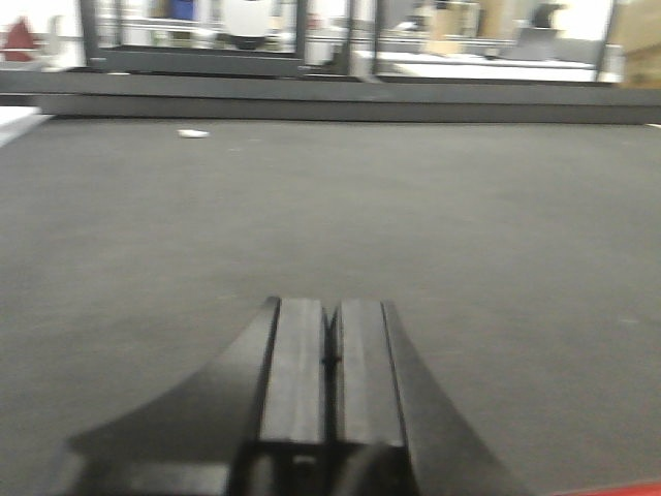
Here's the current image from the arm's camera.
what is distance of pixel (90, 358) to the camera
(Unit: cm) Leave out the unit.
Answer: 32
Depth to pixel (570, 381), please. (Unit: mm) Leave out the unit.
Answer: 325
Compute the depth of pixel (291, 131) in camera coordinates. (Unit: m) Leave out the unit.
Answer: 0.92
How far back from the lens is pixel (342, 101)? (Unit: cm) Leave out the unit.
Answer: 100
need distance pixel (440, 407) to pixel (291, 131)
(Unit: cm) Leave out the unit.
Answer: 86
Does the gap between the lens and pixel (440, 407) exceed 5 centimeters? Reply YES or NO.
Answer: YES
